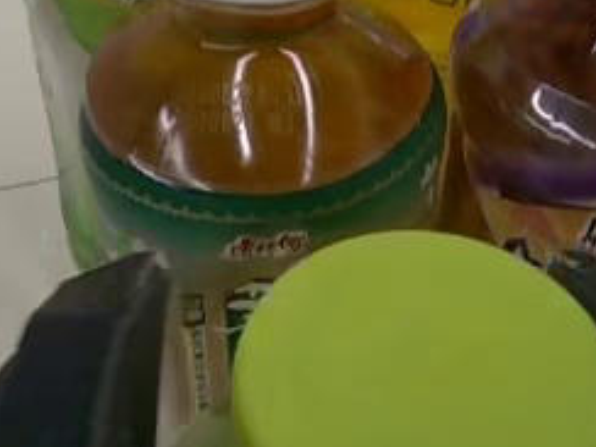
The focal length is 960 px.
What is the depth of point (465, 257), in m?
0.084
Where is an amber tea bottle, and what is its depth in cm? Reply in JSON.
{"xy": [265, 118], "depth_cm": 14.1}
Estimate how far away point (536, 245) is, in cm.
16.5
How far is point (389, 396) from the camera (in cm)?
7.4
